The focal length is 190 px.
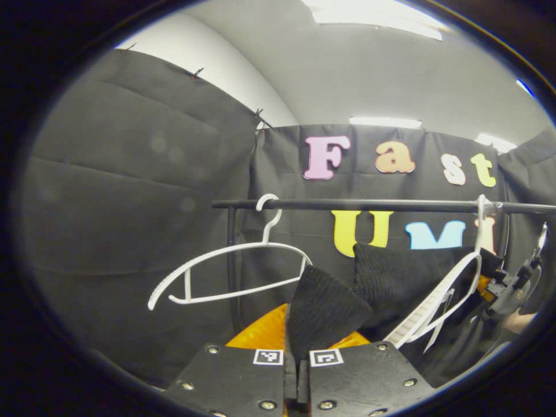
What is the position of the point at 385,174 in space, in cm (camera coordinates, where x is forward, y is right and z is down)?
(93.3, 62.3, -22.9)

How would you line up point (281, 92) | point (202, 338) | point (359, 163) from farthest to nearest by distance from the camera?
point (281, 92) > point (359, 163) > point (202, 338)

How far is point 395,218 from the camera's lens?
881mm

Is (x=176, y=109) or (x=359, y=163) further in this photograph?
(x=359, y=163)

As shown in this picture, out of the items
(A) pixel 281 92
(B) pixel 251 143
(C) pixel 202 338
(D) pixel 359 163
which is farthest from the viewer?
(A) pixel 281 92

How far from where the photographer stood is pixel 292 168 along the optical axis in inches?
46.90

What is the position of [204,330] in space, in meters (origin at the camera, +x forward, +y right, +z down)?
(0.716, -0.407, 0.720)

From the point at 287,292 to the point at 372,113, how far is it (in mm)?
3161

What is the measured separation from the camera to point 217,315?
820mm

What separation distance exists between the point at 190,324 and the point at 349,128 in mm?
1586

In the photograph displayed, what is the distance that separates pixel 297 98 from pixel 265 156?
1.96 meters

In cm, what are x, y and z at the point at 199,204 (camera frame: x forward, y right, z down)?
(86.5, -39.3, -2.1)

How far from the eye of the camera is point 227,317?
2.848ft

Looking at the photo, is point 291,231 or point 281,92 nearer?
point 291,231

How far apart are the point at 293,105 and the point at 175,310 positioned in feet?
10.69

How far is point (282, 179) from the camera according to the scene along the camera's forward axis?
3.968 ft

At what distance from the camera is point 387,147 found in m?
0.93

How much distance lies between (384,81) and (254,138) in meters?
2.02

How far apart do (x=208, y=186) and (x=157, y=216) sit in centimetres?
34.8

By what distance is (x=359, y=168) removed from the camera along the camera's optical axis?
100.6 cm

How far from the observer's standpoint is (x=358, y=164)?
1.01 metres

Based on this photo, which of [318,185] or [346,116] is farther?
[346,116]

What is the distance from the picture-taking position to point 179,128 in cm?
74.9
